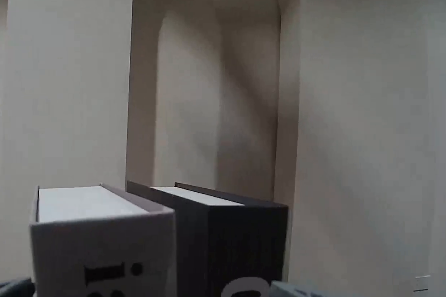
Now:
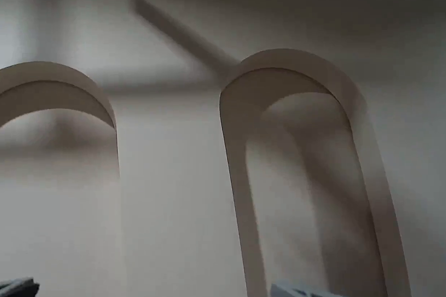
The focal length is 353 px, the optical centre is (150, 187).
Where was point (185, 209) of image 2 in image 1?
[75, 76]
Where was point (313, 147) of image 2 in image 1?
[236, 37]
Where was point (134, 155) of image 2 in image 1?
[28, 6]
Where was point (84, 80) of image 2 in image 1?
out of view
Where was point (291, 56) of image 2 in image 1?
out of view
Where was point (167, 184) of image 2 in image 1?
[60, 45]
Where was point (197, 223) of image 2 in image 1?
[86, 93]
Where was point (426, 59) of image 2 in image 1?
out of view
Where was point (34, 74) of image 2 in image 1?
out of view
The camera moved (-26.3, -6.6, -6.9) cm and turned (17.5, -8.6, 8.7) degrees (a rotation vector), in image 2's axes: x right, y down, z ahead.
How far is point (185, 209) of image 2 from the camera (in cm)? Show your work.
In image 1: (75, 76)
Lens distortion: small
With the camera's turn undone = (75, 76) rotated by (-17.5, 8.6, -8.7) degrees = (124, 196)
Disparity in x = 124 - 185 = -61 px
Pixels from centre = 124 - 150 = -26 px
Depth = (focal length * move right - pixels from centre * move ahead) / disparity = (353 * (-26.3) - (-26) * (-6.9)) / (-61) = (-9283.9 - 179.4) / (-61) = -9463.3 / (-61) = 155.1 cm
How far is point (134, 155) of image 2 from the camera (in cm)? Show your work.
In image 1: (28, 6)
Lens distortion: too large to triangulate
Depth ~ 159.0 cm
